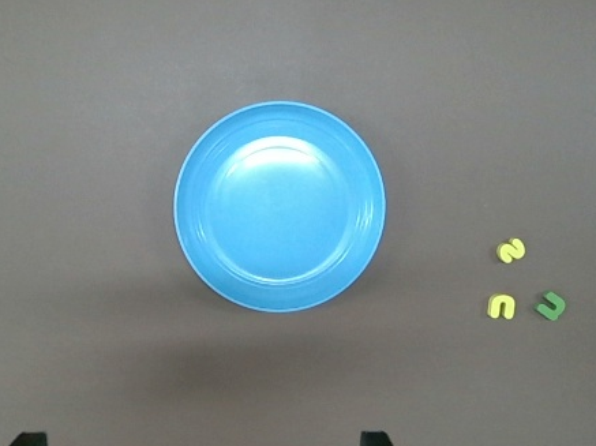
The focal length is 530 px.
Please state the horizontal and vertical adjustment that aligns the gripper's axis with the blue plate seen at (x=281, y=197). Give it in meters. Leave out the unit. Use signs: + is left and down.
(-0.051, -0.076)

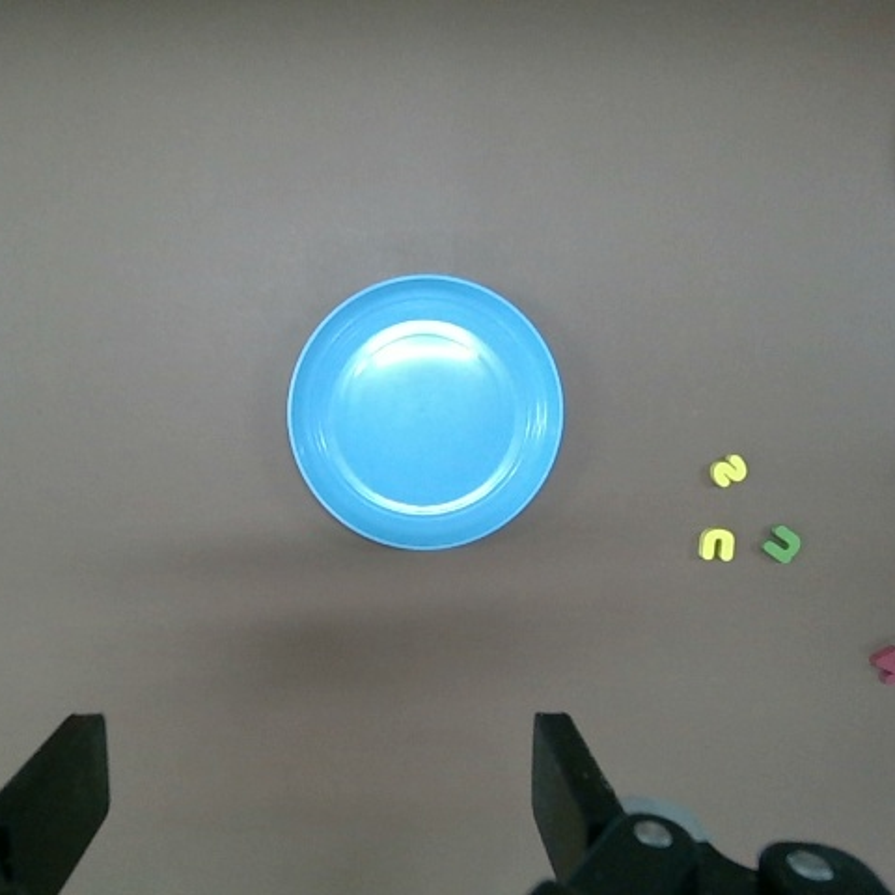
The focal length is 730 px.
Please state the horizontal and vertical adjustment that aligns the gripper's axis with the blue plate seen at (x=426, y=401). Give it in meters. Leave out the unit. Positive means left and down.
(-0.053, -0.069)

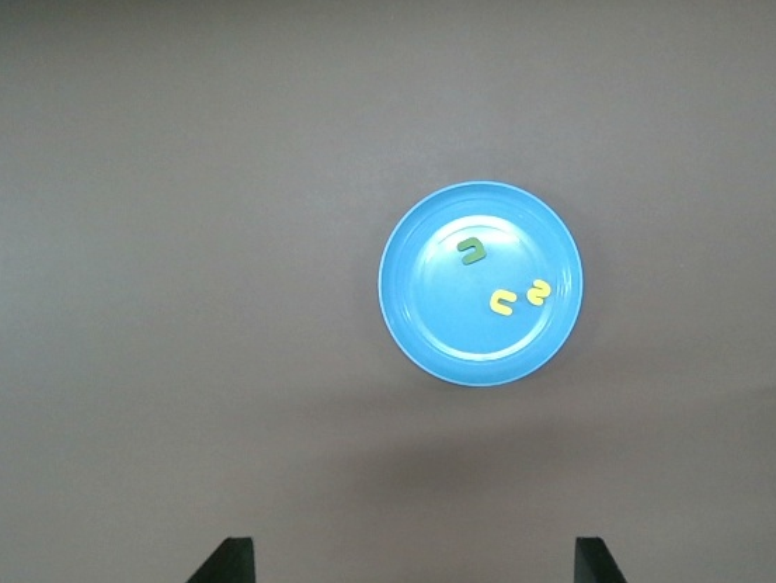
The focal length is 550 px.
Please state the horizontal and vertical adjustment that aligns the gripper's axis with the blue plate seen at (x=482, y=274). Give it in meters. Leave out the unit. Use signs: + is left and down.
(-0.041, -0.097)

